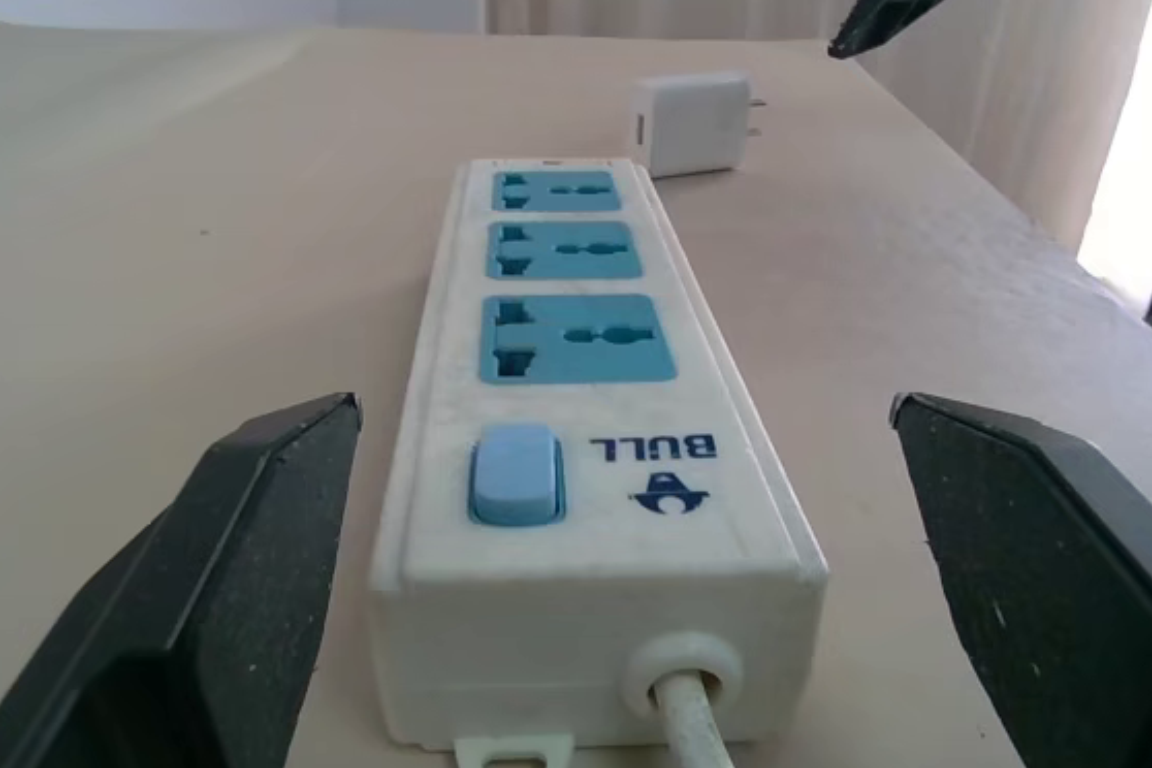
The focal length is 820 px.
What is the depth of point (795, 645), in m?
0.11
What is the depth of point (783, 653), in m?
0.11
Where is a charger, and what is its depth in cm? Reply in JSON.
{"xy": [692, 116], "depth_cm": 32.8}
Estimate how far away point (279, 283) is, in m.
0.24
